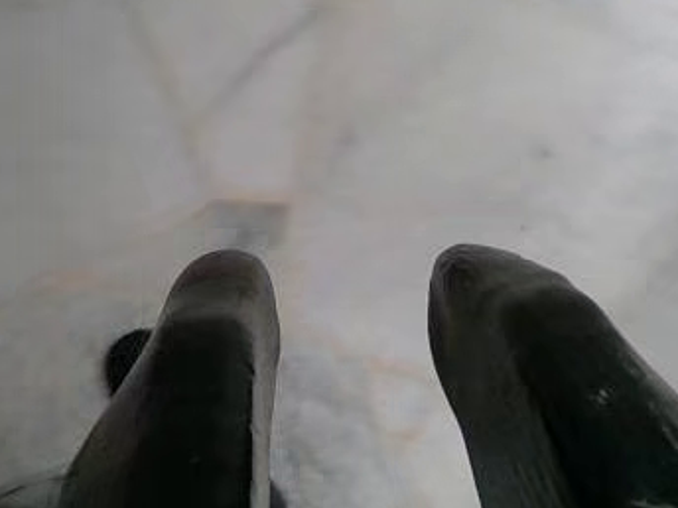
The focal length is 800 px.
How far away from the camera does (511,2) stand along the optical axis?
0.67 metres

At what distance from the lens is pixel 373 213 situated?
657mm

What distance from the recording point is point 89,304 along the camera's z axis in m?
0.64

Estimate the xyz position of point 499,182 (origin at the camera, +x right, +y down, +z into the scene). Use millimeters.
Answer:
(130, -60, 664)

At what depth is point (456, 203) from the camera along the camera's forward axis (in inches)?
26.03

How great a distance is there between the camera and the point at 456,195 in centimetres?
66.1

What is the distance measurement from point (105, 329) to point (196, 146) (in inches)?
6.65

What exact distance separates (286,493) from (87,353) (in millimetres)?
198

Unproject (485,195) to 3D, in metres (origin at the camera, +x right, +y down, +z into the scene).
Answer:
(0.119, -0.048, 0.663)

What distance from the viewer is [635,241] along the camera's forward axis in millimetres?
671

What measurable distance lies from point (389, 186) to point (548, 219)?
133 mm

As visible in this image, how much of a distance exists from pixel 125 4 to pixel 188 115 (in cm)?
12.7

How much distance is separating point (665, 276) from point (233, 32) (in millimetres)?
410

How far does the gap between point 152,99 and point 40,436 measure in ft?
0.96

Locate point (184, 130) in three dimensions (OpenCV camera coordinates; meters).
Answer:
(-0.130, -0.103, 0.652)

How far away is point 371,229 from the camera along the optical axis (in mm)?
656

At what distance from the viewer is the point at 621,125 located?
0.67 m

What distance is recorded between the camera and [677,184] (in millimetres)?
675
